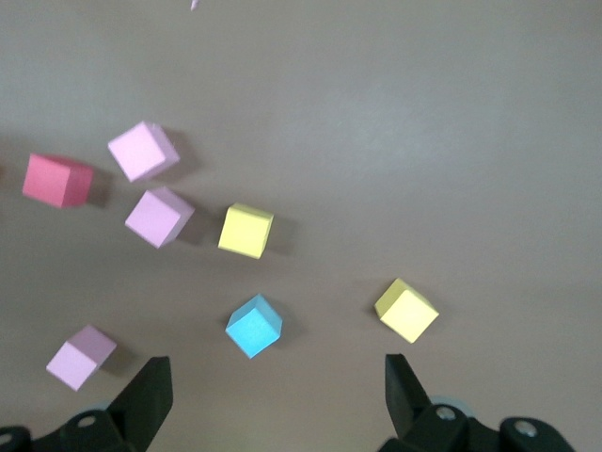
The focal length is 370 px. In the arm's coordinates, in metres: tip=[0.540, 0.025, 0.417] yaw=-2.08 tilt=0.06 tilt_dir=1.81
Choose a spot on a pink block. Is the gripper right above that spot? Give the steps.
Pink block: at (162, 214)
Spot straight below the gripper: (306, 223)
Offset right in the picture ~ -0.201 m
Offset up in the picture ~ 0.025 m
Picture right, in the arm's axes = (cos(yaw), sin(yaw)) = (cos(-2.08), sin(-2.08)) = (-0.487, -0.873)
Picture up, in the arm's axes = (-sin(yaw), cos(yaw)) = (0.873, -0.487)
Move = offset right * picture right + offset up * picture up = -0.201 * (-0.487, -0.873) + 0.025 * (0.873, -0.487) = (0.120, 0.163) m
Goal = tip + move = (0.540, 0.025) + (0.120, 0.163) = (0.660, 0.188) m
Length of the move = sqrt(0.120**2 + 0.163**2) = 0.202 m
Lined up (within 0.02 m)? 0.202 >= 0.02, so no
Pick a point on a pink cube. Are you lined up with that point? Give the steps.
Pink cube: at (143, 151)
Spot straight below the gripper: (306, 223)
Offset right in the picture ~ -0.223 m
Offset up in the picture ~ 0.112 m
Picture right, in the arm's axes = (cos(yaw), sin(yaw)) = (cos(-2.08), sin(-2.08)) = (-0.487, -0.873)
Picture up, in the arm's axes = (-sin(yaw), cos(yaw)) = (0.873, -0.487)
Move = offset right * picture right + offset up * picture up = -0.223 * (-0.487, -0.873) + 0.112 * (0.873, -0.487) = (0.206, 0.140) m
Goal = tip + move = (0.540, 0.025) + (0.206, 0.140) = (0.746, 0.165) m
Length of the move = sqrt(0.206**2 + 0.140**2) = 0.249 m
Lined up (within 0.02 m)? 0.249 >= 0.02, so no
